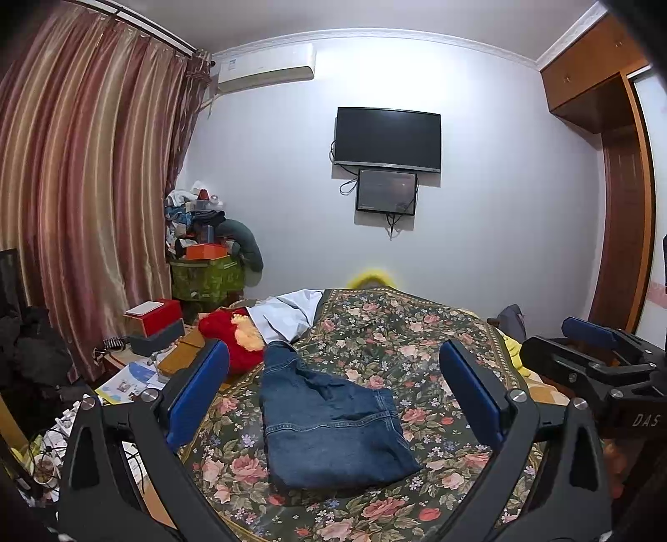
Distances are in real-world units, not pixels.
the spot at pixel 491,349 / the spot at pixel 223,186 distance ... 2.1 meters.
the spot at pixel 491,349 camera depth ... 0.7 meters.
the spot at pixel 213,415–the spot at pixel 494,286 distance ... 2.0 meters.
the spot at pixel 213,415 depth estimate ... 0.4 meters.
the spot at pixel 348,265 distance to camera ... 1.9 meters.
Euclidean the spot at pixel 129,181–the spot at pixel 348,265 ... 1.7 meters.
